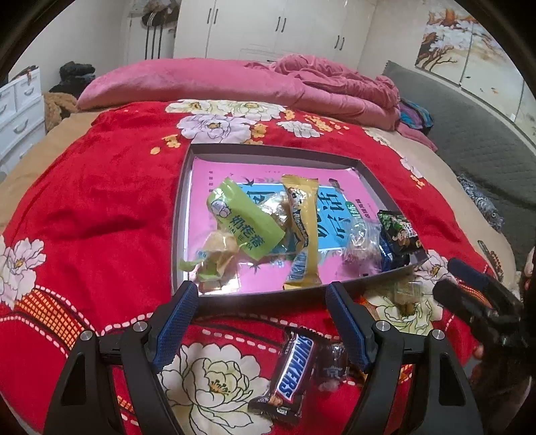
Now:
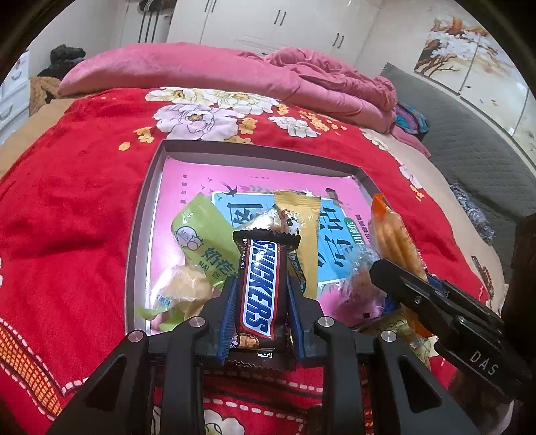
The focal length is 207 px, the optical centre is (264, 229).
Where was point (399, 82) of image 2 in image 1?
[402, 79]
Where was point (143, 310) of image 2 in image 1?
[183, 263]
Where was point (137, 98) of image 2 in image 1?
[158, 110]
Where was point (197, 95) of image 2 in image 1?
[212, 106]
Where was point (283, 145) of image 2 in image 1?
[291, 145]
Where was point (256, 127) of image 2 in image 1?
[266, 131]
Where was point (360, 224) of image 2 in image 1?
[360, 207]
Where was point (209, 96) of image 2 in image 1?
[222, 106]
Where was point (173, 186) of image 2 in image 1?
[202, 179]
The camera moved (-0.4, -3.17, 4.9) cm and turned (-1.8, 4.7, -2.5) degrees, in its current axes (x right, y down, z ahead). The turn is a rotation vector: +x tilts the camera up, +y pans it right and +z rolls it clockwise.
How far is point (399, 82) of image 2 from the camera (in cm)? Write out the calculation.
In image 1: (402, 79)
Lens distortion: too large to triangulate
Depth by eye: about 126.2 cm
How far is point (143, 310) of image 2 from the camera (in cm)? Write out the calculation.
In image 1: (183, 263)
Lens distortion: too large to triangulate
Depth by eye: about 11.0 cm
